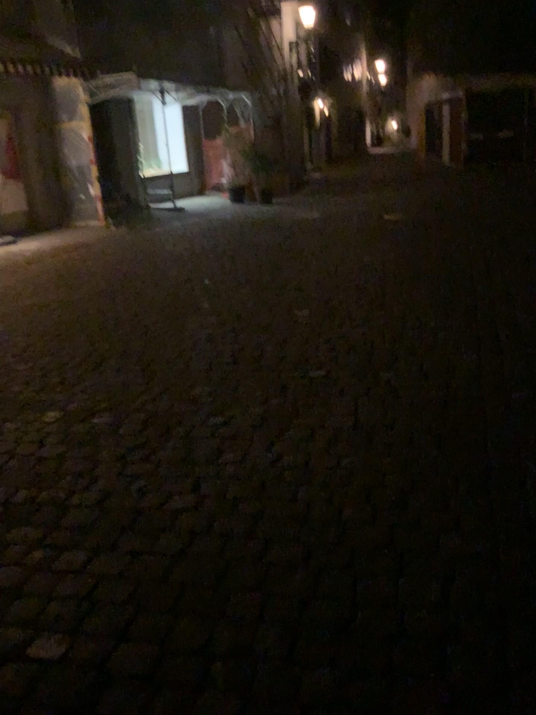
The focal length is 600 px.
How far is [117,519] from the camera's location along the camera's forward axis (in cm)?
239

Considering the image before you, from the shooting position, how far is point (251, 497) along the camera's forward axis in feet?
7.95

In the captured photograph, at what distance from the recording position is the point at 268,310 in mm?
4852

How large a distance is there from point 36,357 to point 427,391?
9.30ft

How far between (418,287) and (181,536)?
11.0ft

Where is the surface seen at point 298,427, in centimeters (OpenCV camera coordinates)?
(16, 38, 292)

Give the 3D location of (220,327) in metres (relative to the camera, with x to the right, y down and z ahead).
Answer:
(-0.35, -0.18, 4.58)

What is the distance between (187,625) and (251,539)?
1.40 ft

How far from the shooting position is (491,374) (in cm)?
321

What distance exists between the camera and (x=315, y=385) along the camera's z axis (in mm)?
3359

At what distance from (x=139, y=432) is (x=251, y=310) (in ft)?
6.76

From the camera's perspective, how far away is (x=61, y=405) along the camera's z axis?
3.52m

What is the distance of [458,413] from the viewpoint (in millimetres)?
2854

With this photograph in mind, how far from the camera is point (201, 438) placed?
2.93 m

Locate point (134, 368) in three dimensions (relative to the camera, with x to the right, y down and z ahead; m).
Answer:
(-0.88, 0.13, 3.94)

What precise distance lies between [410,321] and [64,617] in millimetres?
2985

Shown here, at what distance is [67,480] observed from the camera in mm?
2717
